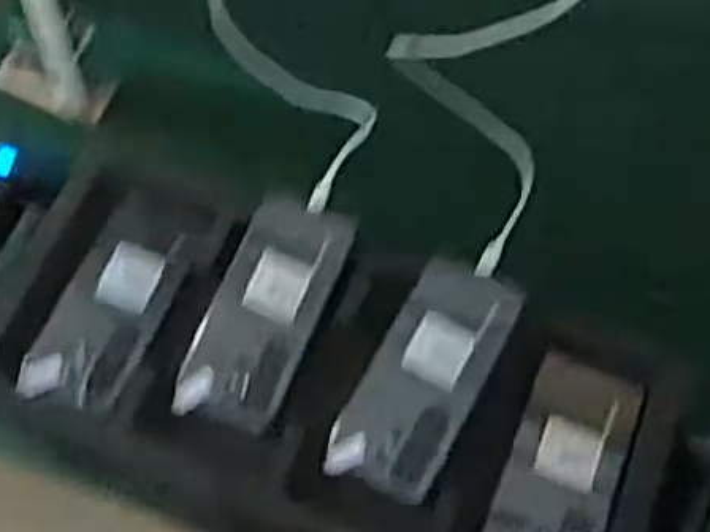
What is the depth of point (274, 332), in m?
0.667
